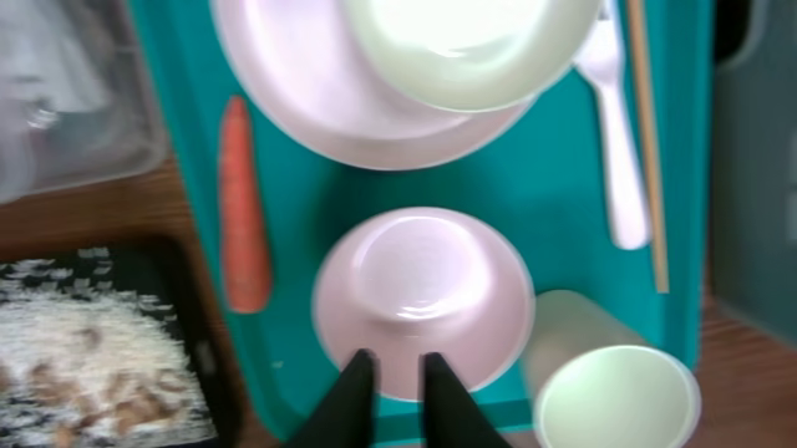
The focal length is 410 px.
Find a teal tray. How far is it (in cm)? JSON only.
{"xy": [527, 184], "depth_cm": 24.9}
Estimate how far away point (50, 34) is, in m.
0.197
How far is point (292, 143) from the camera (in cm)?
24.6
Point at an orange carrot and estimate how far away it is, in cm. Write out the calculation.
Pixel: (244, 243)
Endpoints: (233, 97), (250, 312)
Apparent size = sqrt((250 - 233)^2 + (312 - 97)^2) = 216 px
Actual size: about 12.8 cm
Distance from the camera = focal length * actual size / apparent size = 410 * 12.8 / 216 = 24.3 cm
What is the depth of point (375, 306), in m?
0.261
